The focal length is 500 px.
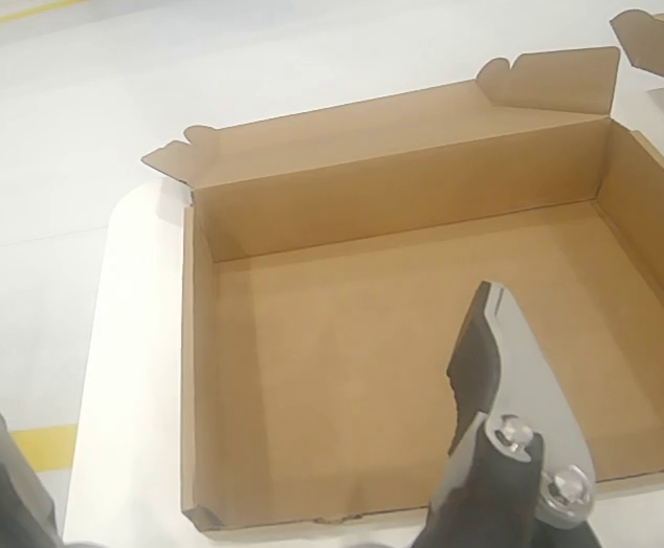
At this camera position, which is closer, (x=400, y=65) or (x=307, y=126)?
(x=307, y=126)

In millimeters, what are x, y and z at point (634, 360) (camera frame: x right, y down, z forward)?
(183, 53, 341)

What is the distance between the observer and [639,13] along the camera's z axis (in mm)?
524

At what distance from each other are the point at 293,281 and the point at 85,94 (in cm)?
200.0

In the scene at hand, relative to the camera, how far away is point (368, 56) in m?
1.915

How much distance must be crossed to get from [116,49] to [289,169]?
2237 mm

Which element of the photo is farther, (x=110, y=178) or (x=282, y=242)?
(x=110, y=178)

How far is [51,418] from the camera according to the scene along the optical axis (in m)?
1.079

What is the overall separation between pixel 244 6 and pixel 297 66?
64.4cm

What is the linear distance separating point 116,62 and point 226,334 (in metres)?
2.173

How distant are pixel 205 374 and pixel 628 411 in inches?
9.77

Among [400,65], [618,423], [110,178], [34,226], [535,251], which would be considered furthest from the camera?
[400,65]

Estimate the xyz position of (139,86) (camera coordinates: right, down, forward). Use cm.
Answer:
(-77.7, -77.2, 193.3)

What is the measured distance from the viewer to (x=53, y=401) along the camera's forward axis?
110.5 cm

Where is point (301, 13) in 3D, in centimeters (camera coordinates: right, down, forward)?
(-12.8, -113.9, 216.7)

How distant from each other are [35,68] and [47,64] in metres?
0.064

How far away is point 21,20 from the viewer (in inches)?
98.77

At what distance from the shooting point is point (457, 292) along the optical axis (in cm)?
37.9

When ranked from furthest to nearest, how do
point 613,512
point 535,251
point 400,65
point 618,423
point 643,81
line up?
point 400,65, point 643,81, point 535,251, point 618,423, point 613,512

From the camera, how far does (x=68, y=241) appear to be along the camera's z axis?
1.431 m

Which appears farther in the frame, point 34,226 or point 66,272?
point 34,226

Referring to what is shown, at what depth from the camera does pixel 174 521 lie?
0.285 metres

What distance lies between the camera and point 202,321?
31.9 centimetres
